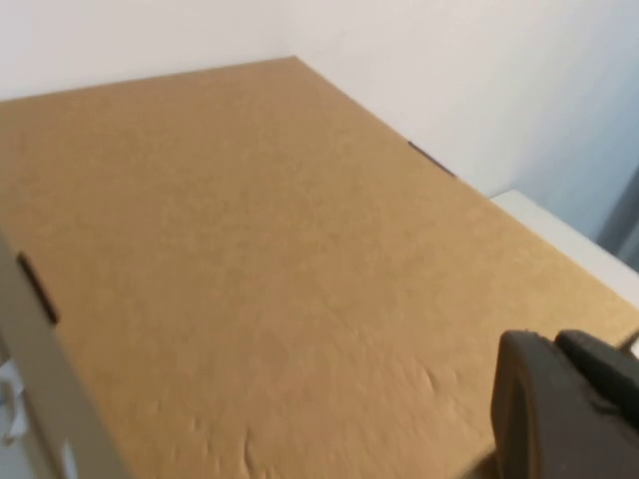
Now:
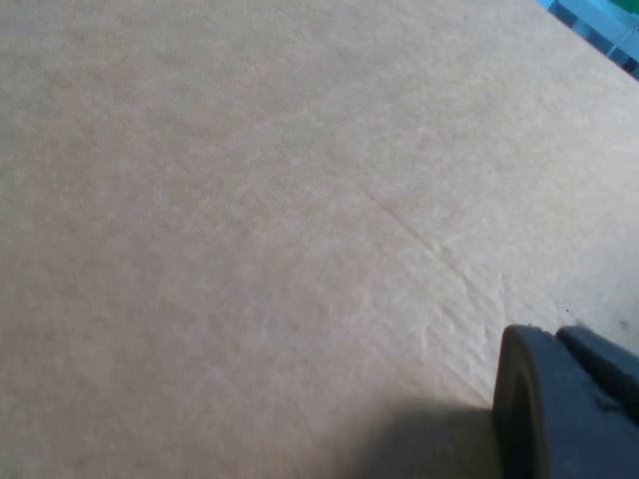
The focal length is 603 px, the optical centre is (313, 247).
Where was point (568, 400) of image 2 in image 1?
on the gripper
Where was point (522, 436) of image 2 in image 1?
on the gripper
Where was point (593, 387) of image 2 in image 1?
on the gripper
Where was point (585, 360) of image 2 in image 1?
on the gripper
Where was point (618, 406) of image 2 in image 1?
on the gripper
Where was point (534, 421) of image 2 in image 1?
on the gripper
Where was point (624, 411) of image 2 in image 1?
on the gripper
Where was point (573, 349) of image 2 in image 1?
on the gripper
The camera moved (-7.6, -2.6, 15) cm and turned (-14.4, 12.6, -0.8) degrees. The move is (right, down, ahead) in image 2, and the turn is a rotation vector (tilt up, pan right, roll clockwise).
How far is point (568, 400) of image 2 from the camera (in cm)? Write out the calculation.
Same point in image 1: it moves with the camera, so can't triangulate
Depth ~ 8.8 cm
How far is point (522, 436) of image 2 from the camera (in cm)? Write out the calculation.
Same point in image 1: it moves with the camera, so can't triangulate
Depth ~ 10.1 cm
